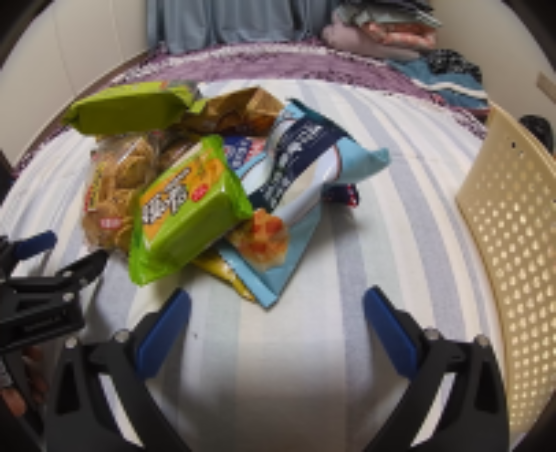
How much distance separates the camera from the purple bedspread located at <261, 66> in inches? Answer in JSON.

{"result_in": 24}

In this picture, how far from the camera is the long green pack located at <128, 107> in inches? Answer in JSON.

{"result_in": 5}

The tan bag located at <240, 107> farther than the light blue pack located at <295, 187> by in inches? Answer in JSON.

{"result_in": 3}

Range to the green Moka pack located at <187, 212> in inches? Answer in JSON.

{"result_in": 3}

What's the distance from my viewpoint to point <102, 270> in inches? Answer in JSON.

{"result_in": 5}

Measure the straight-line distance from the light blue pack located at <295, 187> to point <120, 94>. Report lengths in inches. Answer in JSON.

{"result_in": 6}

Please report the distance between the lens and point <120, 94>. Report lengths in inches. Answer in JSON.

{"result_in": 4}

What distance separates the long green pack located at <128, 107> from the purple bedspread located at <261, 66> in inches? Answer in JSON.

{"result_in": 28}

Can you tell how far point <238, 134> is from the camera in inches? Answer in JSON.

{"result_in": 7}

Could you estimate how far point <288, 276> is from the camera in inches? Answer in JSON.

{"result_in": 4}

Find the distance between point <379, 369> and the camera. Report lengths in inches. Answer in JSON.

{"result_in": 3}

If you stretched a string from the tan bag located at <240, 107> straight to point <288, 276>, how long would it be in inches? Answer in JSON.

{"result_in": 6}

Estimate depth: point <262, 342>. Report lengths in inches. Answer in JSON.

{"result_in": 4}

